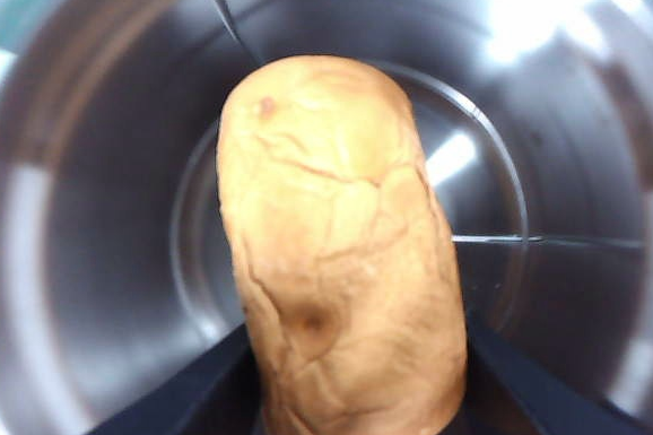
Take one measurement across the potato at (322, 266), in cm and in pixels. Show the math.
True size ~ 4.3 cm
Opposite edges: (236, 284), (451, 240)
Size in pixels = sqrt((451 - 236)**2 + (284 - 240)**2) = 219 px
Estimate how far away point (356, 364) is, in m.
0.086
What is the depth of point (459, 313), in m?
0.101
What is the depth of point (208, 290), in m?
0.168
